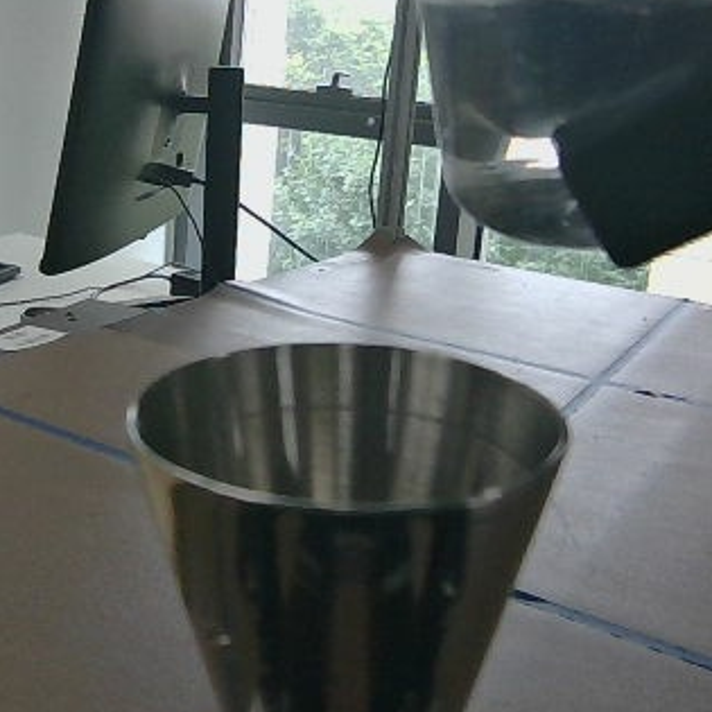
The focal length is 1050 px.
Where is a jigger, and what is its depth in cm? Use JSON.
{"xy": [376, 615], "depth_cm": 9.5}
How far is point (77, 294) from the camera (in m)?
1.42
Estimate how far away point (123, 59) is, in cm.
101.6
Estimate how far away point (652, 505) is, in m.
0.66
